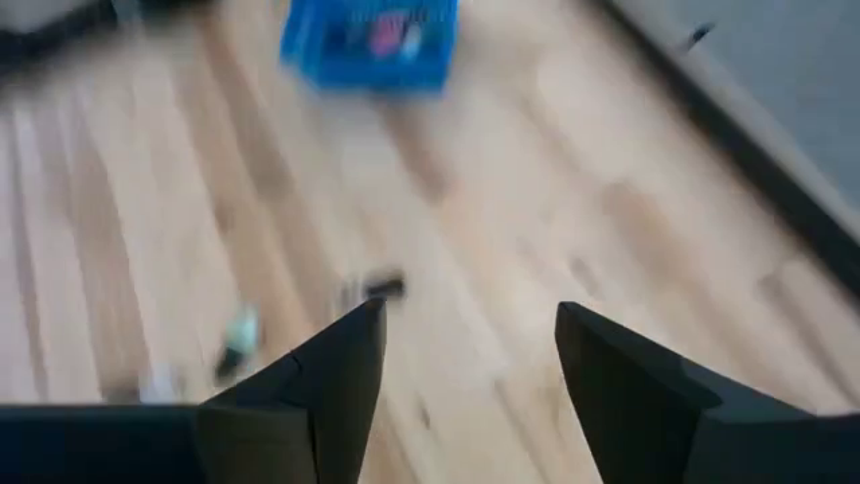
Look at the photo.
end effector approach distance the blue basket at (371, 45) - 335 mm.
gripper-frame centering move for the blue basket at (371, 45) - 66 mm to the left, 86 mm up.
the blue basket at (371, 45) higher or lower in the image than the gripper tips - Higher.
